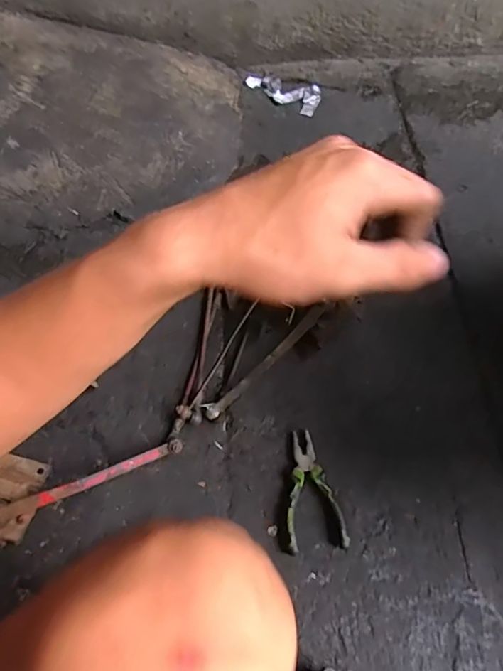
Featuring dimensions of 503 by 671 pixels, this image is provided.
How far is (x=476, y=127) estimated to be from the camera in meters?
0.979

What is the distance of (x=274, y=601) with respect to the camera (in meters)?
0.202

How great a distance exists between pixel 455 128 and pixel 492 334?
19.62 inches

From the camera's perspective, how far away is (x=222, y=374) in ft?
2.383

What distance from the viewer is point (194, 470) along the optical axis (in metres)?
0.652

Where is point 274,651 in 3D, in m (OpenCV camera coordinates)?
(0.009, 0.125, 0.187)

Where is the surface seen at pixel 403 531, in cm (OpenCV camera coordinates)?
(19.8, 25.5, 61.8)

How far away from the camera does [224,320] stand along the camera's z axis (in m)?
0.760

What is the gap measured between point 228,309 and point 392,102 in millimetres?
616

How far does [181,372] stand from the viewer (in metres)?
0.722

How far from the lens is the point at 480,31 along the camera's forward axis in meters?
1.027

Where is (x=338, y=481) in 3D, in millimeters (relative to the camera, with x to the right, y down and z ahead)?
(118, 198, 645)

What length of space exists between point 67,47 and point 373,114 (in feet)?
2.077

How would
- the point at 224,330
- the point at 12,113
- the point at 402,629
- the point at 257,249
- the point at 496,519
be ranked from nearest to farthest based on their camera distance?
the point at 257,249, the point at 402,629, the point at 496,519, the point at 224,330, the point at 12,113

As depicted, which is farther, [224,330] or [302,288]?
[224,330]

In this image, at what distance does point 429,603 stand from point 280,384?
33.2cm

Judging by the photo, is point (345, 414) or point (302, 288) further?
point (345, 414)

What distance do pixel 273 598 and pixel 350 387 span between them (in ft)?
1.676

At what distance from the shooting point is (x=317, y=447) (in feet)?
2.178

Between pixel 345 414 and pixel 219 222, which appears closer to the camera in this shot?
pixel 219 222

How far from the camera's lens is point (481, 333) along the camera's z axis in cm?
72.1

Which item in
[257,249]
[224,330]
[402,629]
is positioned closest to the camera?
[257,249]
